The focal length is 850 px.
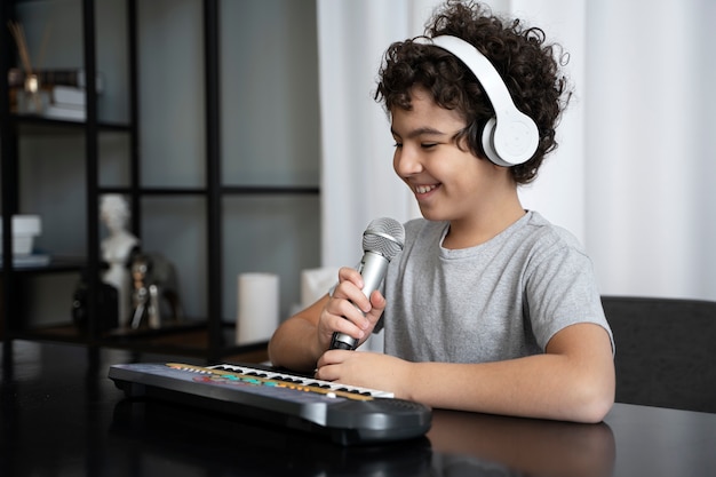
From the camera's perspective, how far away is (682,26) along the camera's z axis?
1965 millimetres

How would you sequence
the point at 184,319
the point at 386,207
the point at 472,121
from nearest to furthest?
1. the point at 472,121
2. the point at 386,207
3. the point at 184,319

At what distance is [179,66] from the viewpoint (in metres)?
3.32

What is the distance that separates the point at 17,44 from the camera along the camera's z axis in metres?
3.75

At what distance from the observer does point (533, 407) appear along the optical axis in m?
0.92

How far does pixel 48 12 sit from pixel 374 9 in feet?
6.37

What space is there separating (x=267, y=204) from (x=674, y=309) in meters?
1.97

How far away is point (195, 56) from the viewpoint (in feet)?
10.7

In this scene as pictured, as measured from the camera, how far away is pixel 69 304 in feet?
12.4

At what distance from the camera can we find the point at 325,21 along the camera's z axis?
2.57 meters

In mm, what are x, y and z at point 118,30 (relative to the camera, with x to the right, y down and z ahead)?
(-983, -854, 3471)

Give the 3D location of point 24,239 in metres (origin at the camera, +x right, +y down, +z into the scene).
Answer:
(-1.28, 0.00, 3.24)

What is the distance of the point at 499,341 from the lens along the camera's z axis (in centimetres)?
127

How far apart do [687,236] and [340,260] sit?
102 centimetres

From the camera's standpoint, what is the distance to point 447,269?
4.44 ft

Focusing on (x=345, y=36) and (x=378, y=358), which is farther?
(x=345, y=36)

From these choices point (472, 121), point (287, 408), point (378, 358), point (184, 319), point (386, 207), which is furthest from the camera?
point (184, 319)

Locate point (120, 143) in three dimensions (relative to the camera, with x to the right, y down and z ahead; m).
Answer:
(-0.98, -0.39, 3.51)

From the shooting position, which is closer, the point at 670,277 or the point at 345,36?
the point at 670,277

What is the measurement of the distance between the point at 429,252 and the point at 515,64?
35 centimetres

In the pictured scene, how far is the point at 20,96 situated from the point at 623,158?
227 cm

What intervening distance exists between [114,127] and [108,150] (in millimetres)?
350

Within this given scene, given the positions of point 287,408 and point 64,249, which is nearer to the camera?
point 287,408
